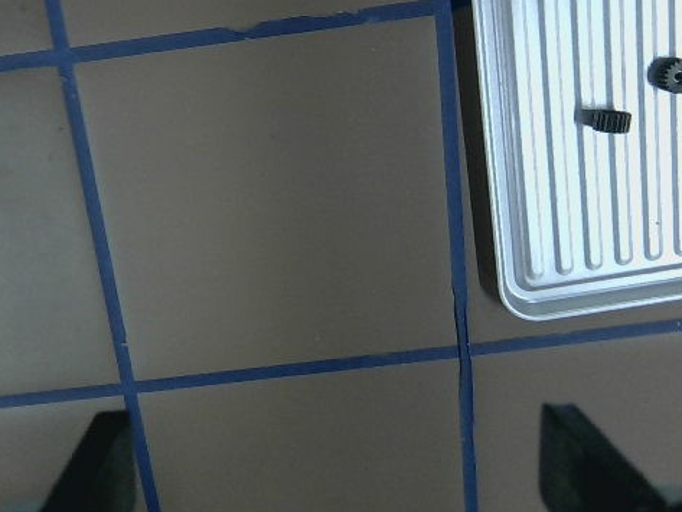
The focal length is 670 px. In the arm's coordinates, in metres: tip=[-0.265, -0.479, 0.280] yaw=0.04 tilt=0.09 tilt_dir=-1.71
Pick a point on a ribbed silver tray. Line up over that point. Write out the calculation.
Ribbed silver tray: at (614, 221)
Going straight down, the gripper lands at: (307, 182)
Gap right in the image ≈ 0.205 m
Gap up in the image ≈ -0.030 m
Image right, in the arm's axes = (cos(yaw), sin(yaw)) = (cos(0.04), sin(0.04)) = (0.999, 0.040)
Image up, in the arm's axes = (-sin(yaw), cos(yaw)) = (-0.040, 0.999)
Move = gap right × image right + gap up × image up = 0.205 × (0.999, 0.040) + (-0.030) × (-0.040, 0.999) = (0.206, -0.022) m
Target = tip + move = (-0.265, -0.479) + (0.206, -0.022) = (-0.059, -0.501) m
Distance to move = √(0.206² + (-0.022)²) = 0.207 m
Already lined up (within 0.02 m)? 0.207 ≥ 0.02, so no
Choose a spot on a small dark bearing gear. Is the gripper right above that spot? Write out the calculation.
Small dark bearing gear: at (675, 74)
Going straight down, the gripper lands at: (307, 182)
Gap right in the image ≈ 0.231 m
Gap up in the image ≈ 0.067 m
Image right, in the arm's axes = (cos(yaw), sin(yaw)) = (cos(0.04), sin(0.04)) = (0.999, 0.040)
Image up, in the arm's axes = (-sin(yaw), cos(yaw)) = (-0.040, 0.999)
Move = gap right × image right + gap up × image up = 0.231 × (0.999, 0.040) + 0.067 × (-0.040, 0.999) = (0.228, 0.076) m
Target = tip + move = (-0.265, -0.479) + (0.228, 0.076) = (-0.037, -0.403) m
Distance to move = √(0.228² + 0.076²) = 0.240 m
Lined up (within 0.02 m)? 0.240 ≥ 0.02, so no
